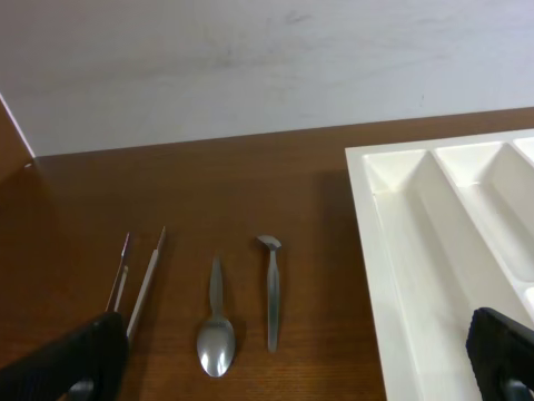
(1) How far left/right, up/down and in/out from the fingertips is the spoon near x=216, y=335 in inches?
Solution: 2.4 in left, 5.2 in down and 4.8 in forward
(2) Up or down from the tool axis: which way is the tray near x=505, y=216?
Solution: Down
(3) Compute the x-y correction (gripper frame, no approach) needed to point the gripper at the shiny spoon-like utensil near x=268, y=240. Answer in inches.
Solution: 1.3 in left and 5.0 in down
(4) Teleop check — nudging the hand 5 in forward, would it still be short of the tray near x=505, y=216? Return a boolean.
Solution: True
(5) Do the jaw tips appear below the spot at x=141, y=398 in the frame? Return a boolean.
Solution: False
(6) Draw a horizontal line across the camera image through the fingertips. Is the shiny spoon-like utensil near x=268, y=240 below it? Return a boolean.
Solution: False
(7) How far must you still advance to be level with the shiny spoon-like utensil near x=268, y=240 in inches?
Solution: 9.8 in
